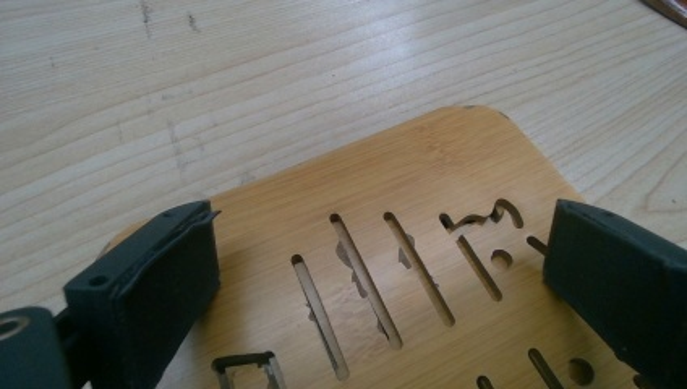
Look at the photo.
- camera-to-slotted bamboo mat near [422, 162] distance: 12 cm
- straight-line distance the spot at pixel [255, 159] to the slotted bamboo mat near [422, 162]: 6 cm
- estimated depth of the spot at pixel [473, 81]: 15 cm
